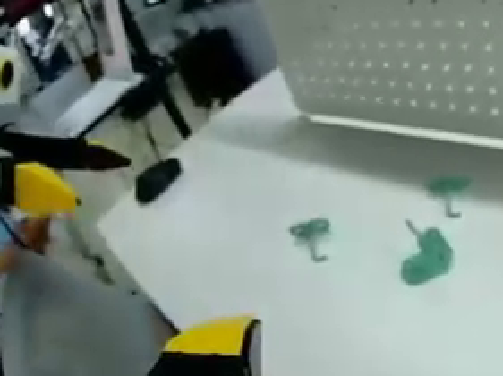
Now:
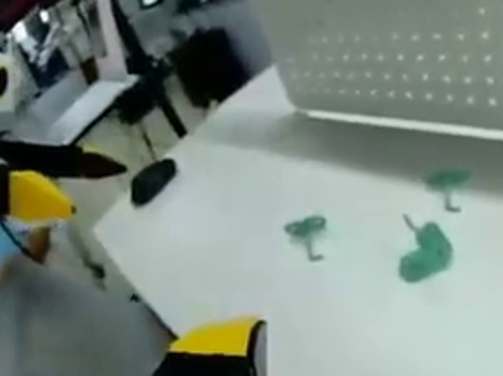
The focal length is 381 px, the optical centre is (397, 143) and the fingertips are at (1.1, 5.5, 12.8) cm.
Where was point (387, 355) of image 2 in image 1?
[390, 355]
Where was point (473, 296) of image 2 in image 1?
[474, 300]
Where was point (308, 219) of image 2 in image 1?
[313, 221]
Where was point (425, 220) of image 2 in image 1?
[427, 225]
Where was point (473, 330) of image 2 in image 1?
[474, 332]
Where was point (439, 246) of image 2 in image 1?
[440, 250]
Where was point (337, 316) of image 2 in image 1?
[340, 316]
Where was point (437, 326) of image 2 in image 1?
[439, 328]
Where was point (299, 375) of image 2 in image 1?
[303, 373]
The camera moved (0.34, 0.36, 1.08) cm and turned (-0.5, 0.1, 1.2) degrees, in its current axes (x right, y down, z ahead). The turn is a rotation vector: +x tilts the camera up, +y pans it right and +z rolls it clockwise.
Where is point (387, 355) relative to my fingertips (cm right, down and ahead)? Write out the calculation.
Match in image 1: (390, 355)
Lens distortion: too large to triangulate
Depth ≈ 25.7 cm
Right of the camera ≈ -0.7 cm
Down from the camera ≈ 16.1 cm
From the fingertips = (right, down, depth) - fingertips = (-0.7, 16.1, 25.7) - (1.1, 5.5, 12.8) = (-1.8, 10.6, 12.9) cm
Would closing now pinch that exact spot? no
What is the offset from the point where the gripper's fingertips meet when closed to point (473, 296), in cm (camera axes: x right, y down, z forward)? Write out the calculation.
Match in image 1: (474, 300)
Lens distortion: too large to triangulate
Depth ≈ 28.3 cm
Right of the camera ≈ 6.1 cm
Down from the camera ≈ 12.2 cm
From the fingertips = (right, down, depth) - fingertips = (6.1, 12.2, 28.3) - (1.1, 5.5, 12.8) = (5.0, 6.7, 15.5) cm
Would closing now pinch that exact spot? no
